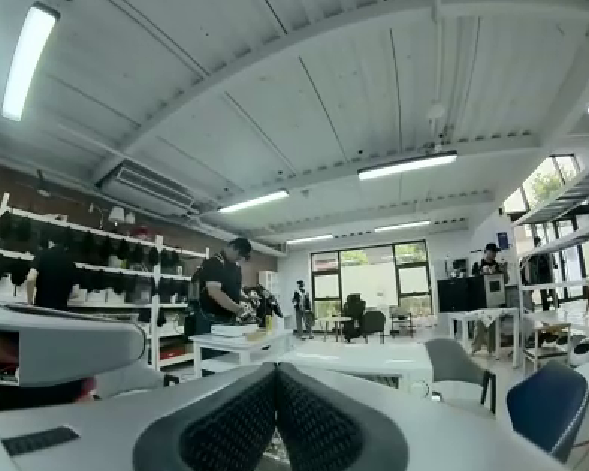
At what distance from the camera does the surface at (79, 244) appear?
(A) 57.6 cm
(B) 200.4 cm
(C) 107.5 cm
(B) 200.4 cm
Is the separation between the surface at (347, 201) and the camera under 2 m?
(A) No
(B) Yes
(A) No
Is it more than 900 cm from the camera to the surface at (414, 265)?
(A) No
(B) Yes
(A) No
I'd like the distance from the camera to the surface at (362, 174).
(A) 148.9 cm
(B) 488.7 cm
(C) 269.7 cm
(C) 269.7 cm
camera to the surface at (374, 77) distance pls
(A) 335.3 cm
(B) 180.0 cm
(B) 180.0 cm
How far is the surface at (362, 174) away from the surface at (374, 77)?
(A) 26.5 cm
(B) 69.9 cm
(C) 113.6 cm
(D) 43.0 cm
(C) 113.6 cm
